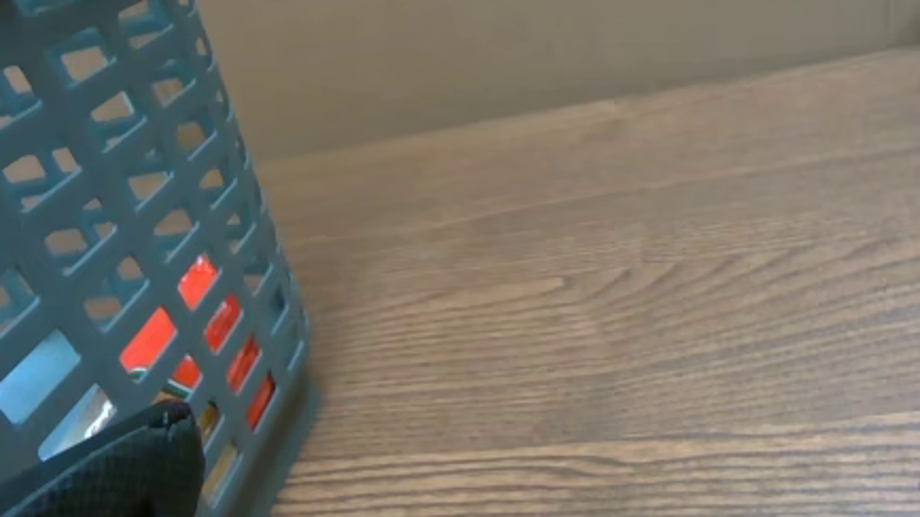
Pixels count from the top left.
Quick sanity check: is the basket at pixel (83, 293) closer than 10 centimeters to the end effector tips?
no
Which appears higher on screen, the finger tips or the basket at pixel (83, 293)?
the basket at pixel (83, 293)
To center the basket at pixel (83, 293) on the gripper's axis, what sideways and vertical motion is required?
left by 14.1 centimeters, then down by 4.5 centimeters
